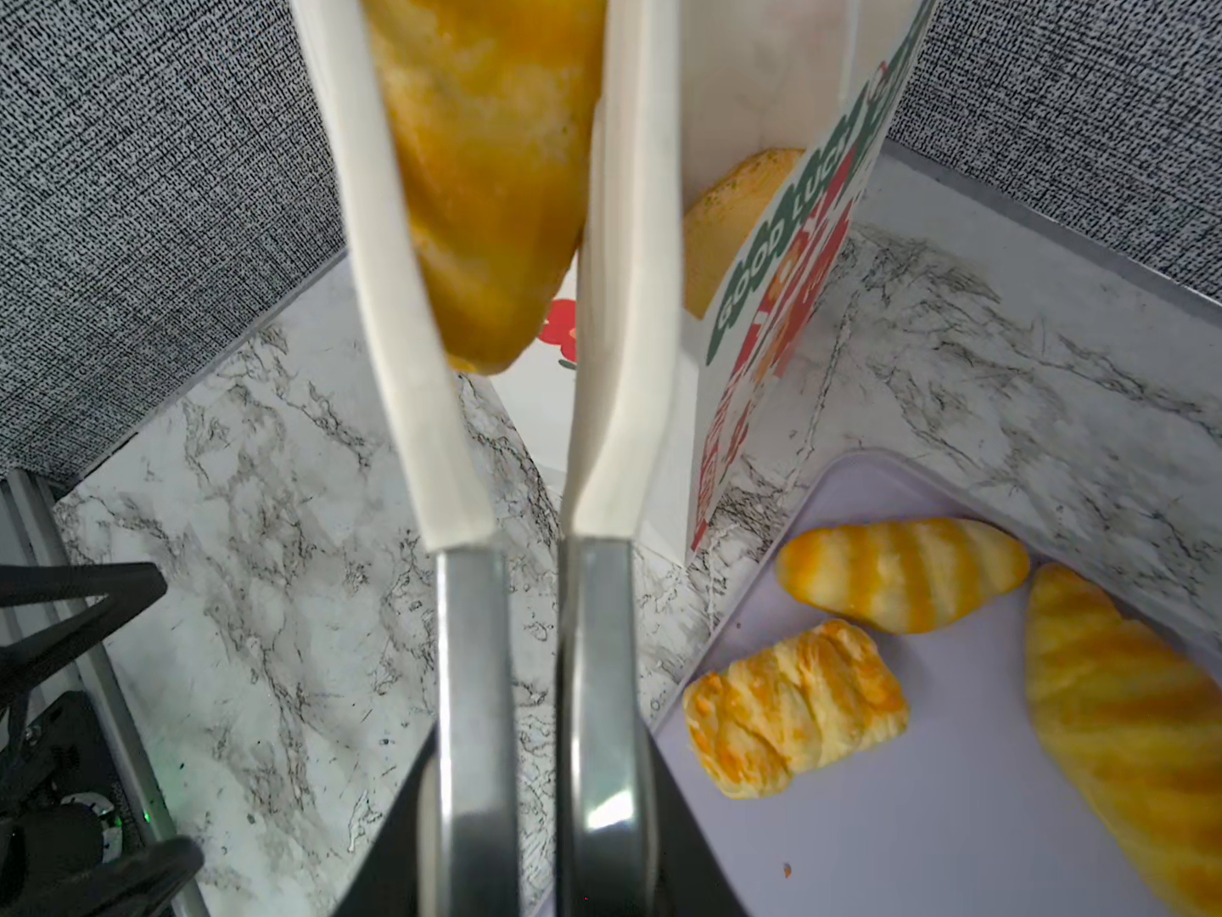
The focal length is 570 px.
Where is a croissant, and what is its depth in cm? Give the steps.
Location: (804, 703)
Opposite edges: (695, 753), (888, 670)
Apparent size = sqrt((888 - 695)^2 + (753 - 670)^2) = 210 px
Actual size ≈ 10.7 cm
Depth = focal length * actual size / apparent size = 570 * 10.7 / 210 = 29.0 cm
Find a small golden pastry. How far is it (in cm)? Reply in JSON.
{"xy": [905, 576], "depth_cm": 31.0}
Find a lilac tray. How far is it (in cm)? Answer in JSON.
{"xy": [939, 841], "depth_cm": 29.3}
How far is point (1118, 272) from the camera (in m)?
0.405
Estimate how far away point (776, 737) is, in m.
0.288
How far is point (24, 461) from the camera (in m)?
0.522
